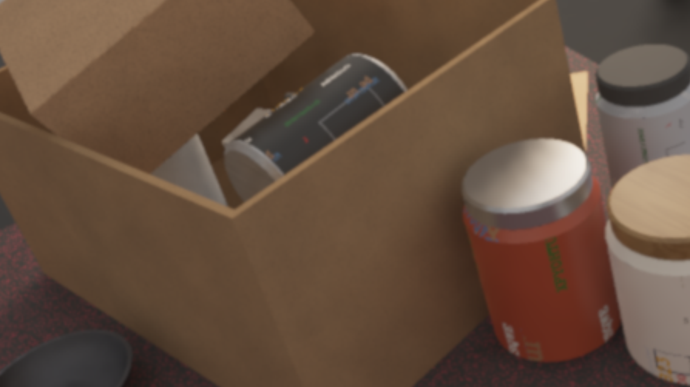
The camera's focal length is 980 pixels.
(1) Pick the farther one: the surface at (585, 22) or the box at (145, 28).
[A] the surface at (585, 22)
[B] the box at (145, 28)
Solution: A
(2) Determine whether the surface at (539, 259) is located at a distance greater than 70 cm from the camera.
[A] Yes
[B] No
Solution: B
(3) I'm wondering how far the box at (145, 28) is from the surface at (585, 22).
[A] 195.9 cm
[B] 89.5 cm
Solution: A
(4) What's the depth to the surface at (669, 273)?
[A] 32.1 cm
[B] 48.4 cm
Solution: B
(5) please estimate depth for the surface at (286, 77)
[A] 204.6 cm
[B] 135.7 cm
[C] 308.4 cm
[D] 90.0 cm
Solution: D
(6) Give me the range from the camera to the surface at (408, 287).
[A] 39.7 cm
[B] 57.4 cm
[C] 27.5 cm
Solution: B
